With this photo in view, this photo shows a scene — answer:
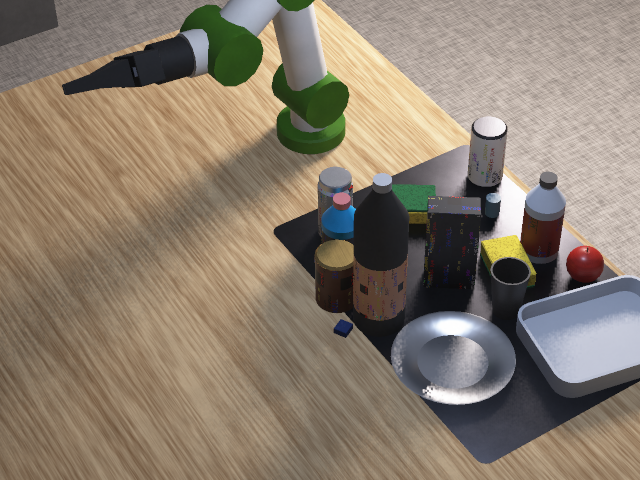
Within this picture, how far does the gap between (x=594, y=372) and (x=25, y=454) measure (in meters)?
0.92

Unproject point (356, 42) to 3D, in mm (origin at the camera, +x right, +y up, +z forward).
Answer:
(77, 416, 2938)

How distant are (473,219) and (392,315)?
207 mm

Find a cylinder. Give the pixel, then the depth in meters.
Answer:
(492, 205), 2.519 meters

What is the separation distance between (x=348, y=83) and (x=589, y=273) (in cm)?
71.4

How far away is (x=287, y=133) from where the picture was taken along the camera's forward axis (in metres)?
2.67

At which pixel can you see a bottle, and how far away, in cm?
(380,260), 220.8 cm

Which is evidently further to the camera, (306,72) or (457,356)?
(306,72)

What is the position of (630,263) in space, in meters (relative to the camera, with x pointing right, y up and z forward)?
(0.754, -0.057, 3.382)

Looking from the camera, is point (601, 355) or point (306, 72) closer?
point (601, 355)

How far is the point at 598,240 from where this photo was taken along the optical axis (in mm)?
3441

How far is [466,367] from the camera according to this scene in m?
2.27

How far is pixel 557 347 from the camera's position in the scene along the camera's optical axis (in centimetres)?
230.5

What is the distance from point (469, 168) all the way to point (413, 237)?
192 mm

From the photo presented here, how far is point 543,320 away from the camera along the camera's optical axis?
2350mm

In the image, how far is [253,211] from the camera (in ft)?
8.40

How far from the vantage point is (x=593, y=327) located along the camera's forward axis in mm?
2337

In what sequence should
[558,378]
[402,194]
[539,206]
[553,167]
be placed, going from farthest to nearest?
[553,167]
[402,194]
[539,206]
[558,378]

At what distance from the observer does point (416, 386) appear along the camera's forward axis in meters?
2.23
